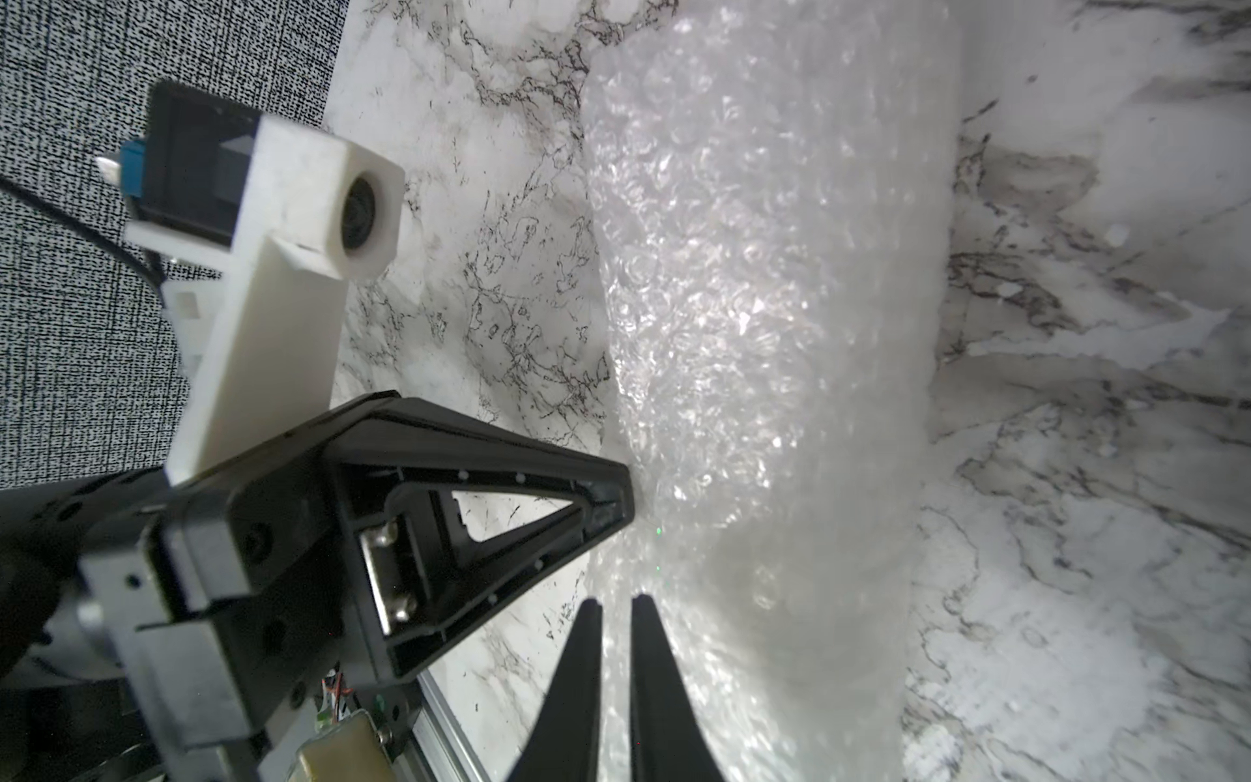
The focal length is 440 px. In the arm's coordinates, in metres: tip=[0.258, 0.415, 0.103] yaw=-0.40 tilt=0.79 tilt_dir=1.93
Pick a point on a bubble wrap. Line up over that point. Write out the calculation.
Bubble wrap: pixel (771, 118)
Where the gripper would land: (671, 588)
Gap right in the picture ≈ 0.034 m
Gap up in the picture ≈ 0.100 m
Picture right, in the arm's axes = (cos(yaw), sin(yaw)) = (cos(-0.40), sin(-0.40)) = (0.921, -0.389)
Picture up, in the arm's axes = (-sin(yaw), cos(yaw)) = (0.389, 0.921)
Move = gap right * picture right + gap up * picture up = 0.034 * (0.921, -0.389) + 0.100 * (0.389, 0.921) = (0.070, 0.079) m
Target = tip + move = (0.258, 0.415) + (0.070, 0.079) = (0.328, 0.494) m
Distance to move = sqrt(0.070^2 + 0.079^2) = 0.106 m
Lined up to begin with (within 0.02 m)? 0.106 >= 0.02, so no
